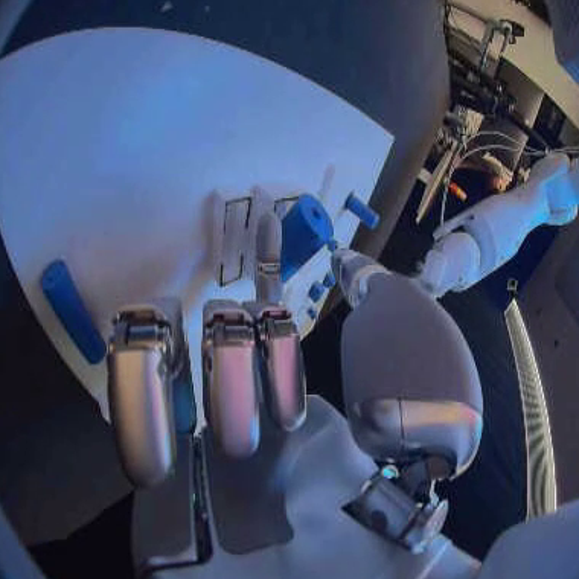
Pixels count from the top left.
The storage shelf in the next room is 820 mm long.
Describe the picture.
A metallic robot hand is held over a pale surface with several blue objects on it, with a white robot arm visible to the right.
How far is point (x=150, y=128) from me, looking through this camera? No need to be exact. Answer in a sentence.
It's 70 mm away.
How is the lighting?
Dim, with a bluish tint
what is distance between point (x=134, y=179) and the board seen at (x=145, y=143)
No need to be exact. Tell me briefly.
14 mm
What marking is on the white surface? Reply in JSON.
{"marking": "dark rectangular outlines"}
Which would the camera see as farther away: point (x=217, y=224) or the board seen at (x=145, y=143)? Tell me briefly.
Looks like point (x=217, y=224).
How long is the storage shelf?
The storage shelf is 820 mm long.
